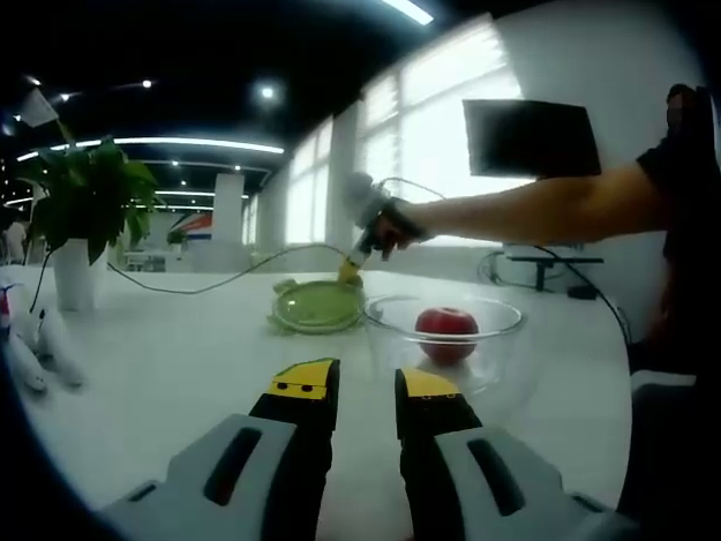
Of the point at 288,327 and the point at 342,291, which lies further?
the point at 342,291

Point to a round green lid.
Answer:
[316,306]

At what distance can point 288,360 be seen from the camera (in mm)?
244

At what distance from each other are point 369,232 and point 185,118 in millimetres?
3984

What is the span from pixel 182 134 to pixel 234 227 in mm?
2317

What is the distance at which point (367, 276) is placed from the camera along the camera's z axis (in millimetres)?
1098

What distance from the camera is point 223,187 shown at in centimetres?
447.4

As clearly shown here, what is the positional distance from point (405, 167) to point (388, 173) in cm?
21.1

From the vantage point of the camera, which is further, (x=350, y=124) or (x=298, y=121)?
(x=298, y=121)

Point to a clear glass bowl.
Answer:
[450,339]

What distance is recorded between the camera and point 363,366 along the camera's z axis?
0.241 m

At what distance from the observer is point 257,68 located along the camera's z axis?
6.456 feet

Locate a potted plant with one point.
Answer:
(81, 218)

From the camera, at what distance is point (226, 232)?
4.517 m

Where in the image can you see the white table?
(167, 362)

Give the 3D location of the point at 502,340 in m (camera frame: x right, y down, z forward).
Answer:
(0.106, 0.055, 0.157)

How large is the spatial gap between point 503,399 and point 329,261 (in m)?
2.684

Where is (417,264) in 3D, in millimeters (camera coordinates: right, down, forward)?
(414, -42, 1761)

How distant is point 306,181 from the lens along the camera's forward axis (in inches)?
139.34

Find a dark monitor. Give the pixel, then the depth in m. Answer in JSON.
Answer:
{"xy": [531, 137], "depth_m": 0.702}

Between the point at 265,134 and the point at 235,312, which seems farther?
the point at 265,134

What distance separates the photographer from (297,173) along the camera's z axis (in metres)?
3.912
